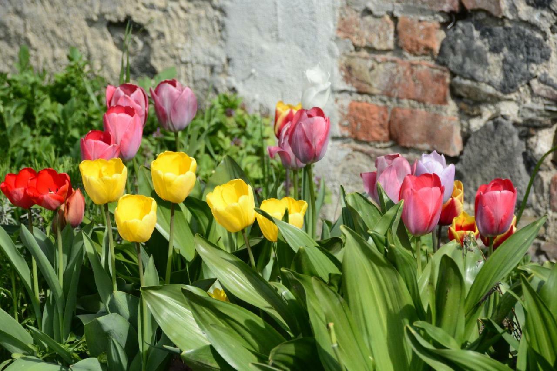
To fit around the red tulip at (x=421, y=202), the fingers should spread 5.1cm.
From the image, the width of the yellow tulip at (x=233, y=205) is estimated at 5.8cm.
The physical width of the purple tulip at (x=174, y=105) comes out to 6.3cm.
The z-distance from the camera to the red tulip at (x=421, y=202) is 108.1cm.
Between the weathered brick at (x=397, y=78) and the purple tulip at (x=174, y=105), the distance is 66.3cm.
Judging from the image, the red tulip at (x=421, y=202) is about 7.3cm long.
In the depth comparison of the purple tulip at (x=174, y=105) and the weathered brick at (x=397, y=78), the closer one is the purple tulip.
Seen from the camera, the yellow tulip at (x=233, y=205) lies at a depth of 108.3cm.
